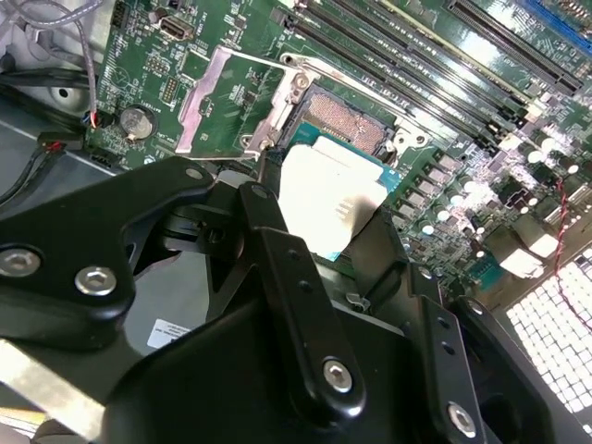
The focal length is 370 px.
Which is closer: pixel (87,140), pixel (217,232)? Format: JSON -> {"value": "pixel (217,232)"}
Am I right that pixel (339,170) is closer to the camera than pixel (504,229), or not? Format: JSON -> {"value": true}
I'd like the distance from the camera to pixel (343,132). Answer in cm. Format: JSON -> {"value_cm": 22.7}
